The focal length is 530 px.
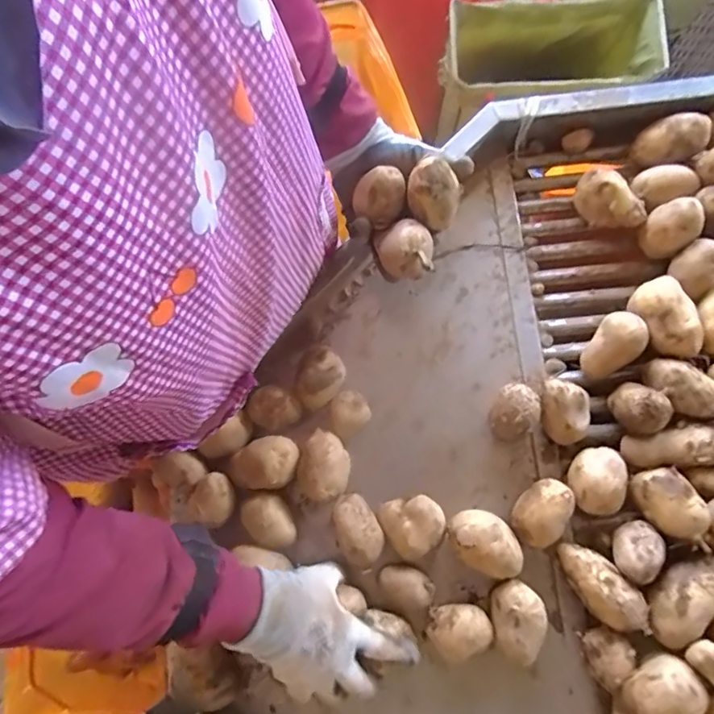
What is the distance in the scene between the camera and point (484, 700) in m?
0.536

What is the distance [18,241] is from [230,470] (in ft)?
1.404

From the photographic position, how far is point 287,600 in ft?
1.552

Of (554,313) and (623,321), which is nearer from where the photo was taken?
(623,321)

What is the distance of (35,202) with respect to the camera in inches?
7.20

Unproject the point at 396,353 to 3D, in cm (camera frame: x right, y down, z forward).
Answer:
(4.8, -0.4, 63.6)

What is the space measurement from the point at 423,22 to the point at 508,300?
795mm

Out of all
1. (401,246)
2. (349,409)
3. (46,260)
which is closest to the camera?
(46,260)

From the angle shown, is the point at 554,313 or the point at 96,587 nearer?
the point at 96,587

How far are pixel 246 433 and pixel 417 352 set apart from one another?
0.218 meters

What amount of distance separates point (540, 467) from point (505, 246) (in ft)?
0.862

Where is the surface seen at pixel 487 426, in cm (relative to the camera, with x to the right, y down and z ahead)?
(14.7, 7.8, 59.8)

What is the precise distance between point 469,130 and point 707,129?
0.265 metres

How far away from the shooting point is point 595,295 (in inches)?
24.48

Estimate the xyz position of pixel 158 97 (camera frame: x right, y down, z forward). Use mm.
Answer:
(-79, -103, 212)

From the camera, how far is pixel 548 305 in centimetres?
62.4

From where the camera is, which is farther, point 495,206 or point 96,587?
point 495,206

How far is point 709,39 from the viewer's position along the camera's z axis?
1496mm

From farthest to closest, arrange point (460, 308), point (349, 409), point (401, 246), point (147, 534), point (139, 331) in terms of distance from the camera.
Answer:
point (460, 308)
point (349, 409)
point (401, 246)
point (147, 534)
point (139, 331)

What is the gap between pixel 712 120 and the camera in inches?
24.11

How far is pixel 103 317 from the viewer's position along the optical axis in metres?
0.242

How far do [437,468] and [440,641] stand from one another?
0.565 ft

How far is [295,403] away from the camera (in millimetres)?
583
